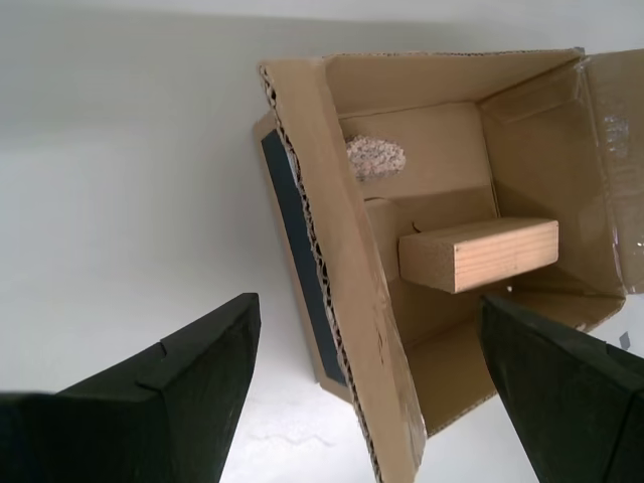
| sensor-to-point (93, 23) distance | 9.2 inches |
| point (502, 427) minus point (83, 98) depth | 6.4 inches |
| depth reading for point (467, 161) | 14.6 inches |
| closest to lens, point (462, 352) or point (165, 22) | point (165, 22) |
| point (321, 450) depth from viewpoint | 11.6 inches |
